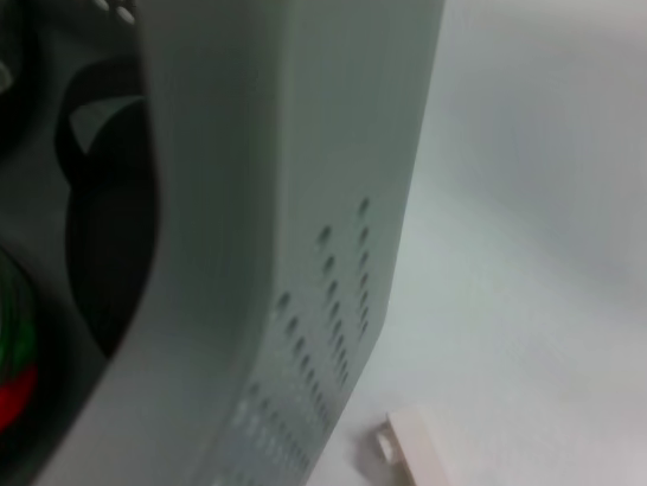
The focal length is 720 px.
Input: camera-to-point at column 539, row 117 minus camera-to-point at column 98, row 230?
Output: 85 millimeters.
Input: Could you tell me how far apart the point at column 49, row 94 and the point at column 571, row 323 really are?
Output: 185 millimeters.
Input: Tell me the distance from the viewpoint to the point at column 254, row 422.
Output: 108 millimeters.
Input: Estimate the distance from the camera to the point at column 571, row 323.
Output: 214 millimeters.
Input: How far away from the viewer does the point at column 49, row 94 sit?
Output: 247 millimeters.
Input: Estimate the distance from the camera to the point at column 479, row 298.
Output: 219 millimeters.
Input: How much distance separates the camera from the point at column 531, row 282?
Output: 219 millimeters.
Input: The point at column 479, row 298 from the point at column 98, row 230, distance?
Output: 116 millimeters.
